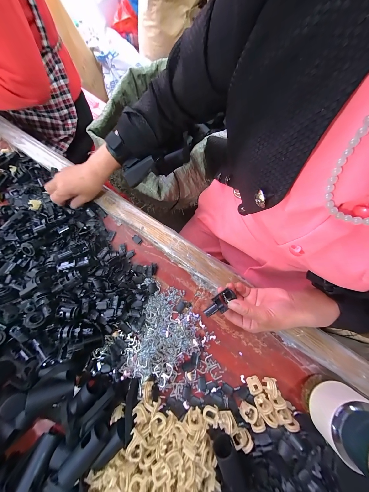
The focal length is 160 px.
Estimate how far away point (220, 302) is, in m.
0.238
